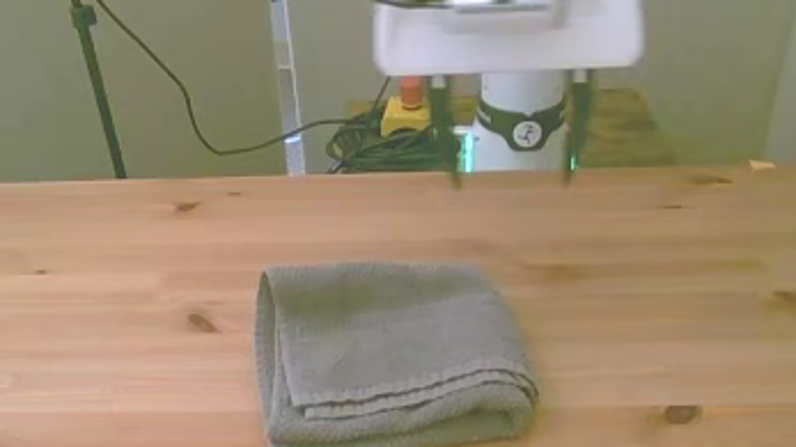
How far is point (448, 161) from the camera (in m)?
0.742
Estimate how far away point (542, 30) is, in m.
0.677
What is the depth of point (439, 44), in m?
0.695
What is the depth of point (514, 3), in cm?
67.5
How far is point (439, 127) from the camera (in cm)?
73.1
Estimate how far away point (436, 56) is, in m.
0.699
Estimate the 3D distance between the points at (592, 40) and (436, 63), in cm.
11.9
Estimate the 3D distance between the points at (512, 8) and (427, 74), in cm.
8.4
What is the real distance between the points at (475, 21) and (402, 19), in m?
0.056
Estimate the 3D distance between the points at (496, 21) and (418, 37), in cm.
6.1
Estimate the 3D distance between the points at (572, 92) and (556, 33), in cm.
5.1
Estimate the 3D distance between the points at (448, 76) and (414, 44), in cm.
3.8
